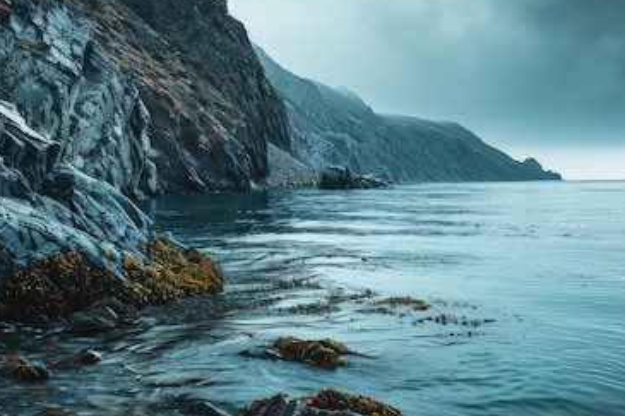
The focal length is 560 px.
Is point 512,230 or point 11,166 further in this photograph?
point 512,230

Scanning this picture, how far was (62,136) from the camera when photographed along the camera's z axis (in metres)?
65.5

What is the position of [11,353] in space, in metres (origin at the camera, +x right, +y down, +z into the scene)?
(-7.37, 3.56, 12.86)

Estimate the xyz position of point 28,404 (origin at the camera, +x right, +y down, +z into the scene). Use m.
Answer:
(-5.27, 3.65, 9.75)

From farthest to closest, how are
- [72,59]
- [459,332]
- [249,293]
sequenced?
[72,59] > [249,293] > [459,332]

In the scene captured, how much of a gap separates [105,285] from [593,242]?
41.6 metres

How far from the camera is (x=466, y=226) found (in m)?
60.6

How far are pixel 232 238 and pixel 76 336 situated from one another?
26965 millimetres

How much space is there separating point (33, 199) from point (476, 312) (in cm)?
1725

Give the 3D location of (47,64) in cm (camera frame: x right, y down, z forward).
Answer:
(-3161, -1710, 6391)

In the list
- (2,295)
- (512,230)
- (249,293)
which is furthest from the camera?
(512,230)

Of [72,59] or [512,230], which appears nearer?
[512,230]

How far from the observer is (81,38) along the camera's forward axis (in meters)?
74.3

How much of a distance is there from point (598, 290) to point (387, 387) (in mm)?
17653

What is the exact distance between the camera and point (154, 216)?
57.0 meters

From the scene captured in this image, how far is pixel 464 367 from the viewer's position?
14727 millimetres

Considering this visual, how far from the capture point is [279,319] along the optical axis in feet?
62.7

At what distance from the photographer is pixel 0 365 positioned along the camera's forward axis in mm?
11451

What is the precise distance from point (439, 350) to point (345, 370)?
3.51 m

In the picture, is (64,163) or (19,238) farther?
(64,163)

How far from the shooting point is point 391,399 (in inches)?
477

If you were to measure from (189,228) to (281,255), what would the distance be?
52.9ft

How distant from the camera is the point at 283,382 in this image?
12.7 meters
